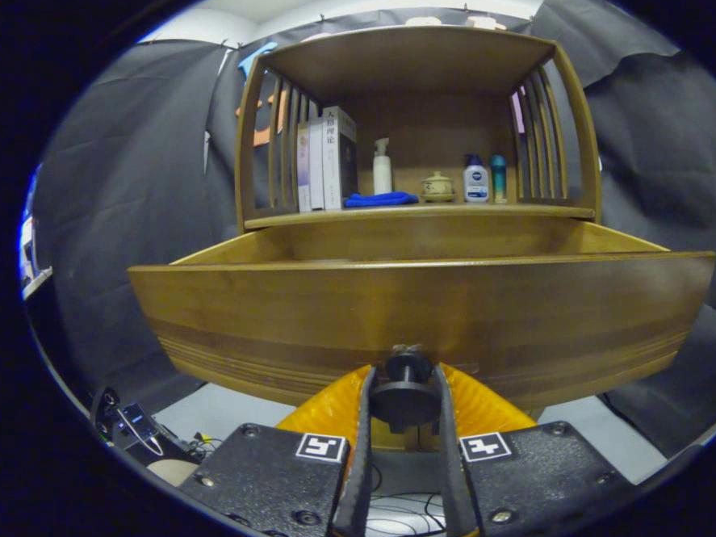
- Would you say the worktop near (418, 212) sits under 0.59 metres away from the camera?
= Yep
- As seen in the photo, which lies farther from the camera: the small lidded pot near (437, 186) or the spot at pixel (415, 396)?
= small lidded pot near (437, 186)
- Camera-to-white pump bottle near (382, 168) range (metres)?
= 0.590
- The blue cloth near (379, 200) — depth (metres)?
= 0.519
